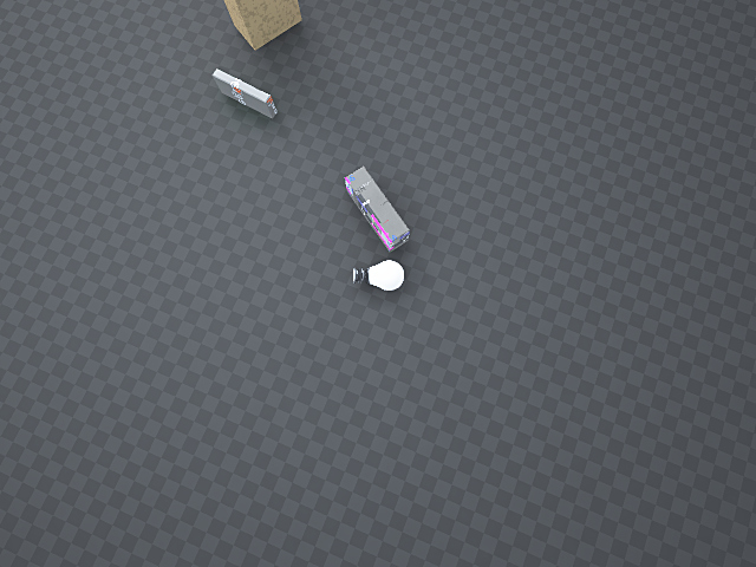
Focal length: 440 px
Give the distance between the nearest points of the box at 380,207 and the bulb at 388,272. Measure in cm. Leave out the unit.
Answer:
1.1
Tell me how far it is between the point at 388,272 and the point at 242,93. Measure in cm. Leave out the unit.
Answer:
21.4
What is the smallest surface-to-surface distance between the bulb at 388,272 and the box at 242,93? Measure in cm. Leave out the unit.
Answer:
16.9
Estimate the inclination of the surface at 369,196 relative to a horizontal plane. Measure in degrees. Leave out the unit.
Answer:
1
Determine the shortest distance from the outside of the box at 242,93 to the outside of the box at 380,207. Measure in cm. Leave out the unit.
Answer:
10.3
